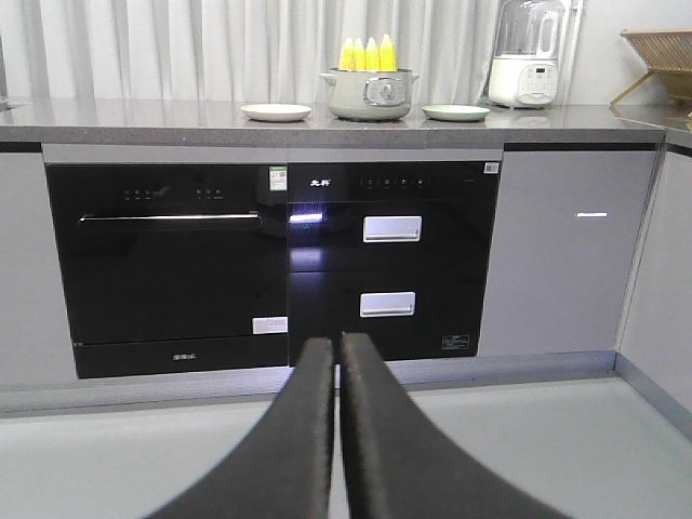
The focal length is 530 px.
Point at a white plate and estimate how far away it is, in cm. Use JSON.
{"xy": [273, 112], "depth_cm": 142.1}
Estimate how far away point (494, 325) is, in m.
1.663
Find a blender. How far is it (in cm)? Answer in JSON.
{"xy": [527, 38], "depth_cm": 187.2}
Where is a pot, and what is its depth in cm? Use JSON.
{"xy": [363, 94], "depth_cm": 144.4}
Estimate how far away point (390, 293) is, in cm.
157.4
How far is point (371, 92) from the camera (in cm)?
143.8
